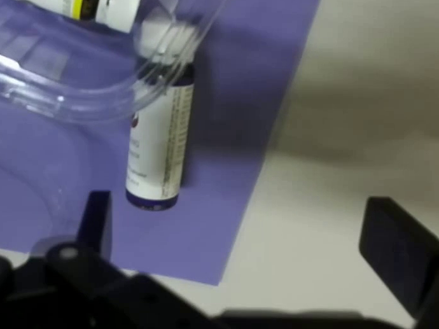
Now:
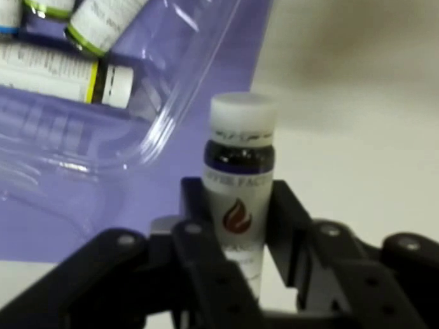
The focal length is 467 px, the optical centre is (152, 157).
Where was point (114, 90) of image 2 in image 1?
[115, 1]
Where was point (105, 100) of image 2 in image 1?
[100, 16]
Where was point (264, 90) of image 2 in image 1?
[327, 38]
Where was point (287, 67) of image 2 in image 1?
[362, 6]
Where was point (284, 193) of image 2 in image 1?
on the gripper
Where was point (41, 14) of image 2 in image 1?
out of view
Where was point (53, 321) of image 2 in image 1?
on the gripper
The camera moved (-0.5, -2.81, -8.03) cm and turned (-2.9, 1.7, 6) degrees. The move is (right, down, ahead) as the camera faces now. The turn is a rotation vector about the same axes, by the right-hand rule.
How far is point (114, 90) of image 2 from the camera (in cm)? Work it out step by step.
Match in image 1: (115, 1)
Lens distortion: small
Corrected for the turn = (115, 1) rotated by (2.9, -1.7, -6) degrees = (83, -21)
Parallax in y = -21 - 90 = -111 px
Pixels from centre = -21 - 157 = -178 px
Depth = (focal length * move down - pixels from centre * move ahead) / parallax = (467 * (-2.81) - (-178) * (-8.03)) / (-111) = (-1312.27 - 1429.34) / (-111) = -2741.61 / (-111) = 24.7 cm
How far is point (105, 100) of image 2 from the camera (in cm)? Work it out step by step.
Match in image 1: (100, 16)
Lens distortion: small
Corrected for the turn = (100, 16) rotated by (2.9, -1.7, -6) degrees = (69, -4)
Parallax in y = -4 - 100 = -104 px
Pixels from centre = -4 - 157 = -161 px
Depth = (focal length * move down - pixels from centre * move ahead) / parallax = (467 * (-2.81) - (-161) * (-8.03)) / (-104) = (-1312.27 - 1292.83) / (-104) = -2605.1 / (-104) = 25.0 cm
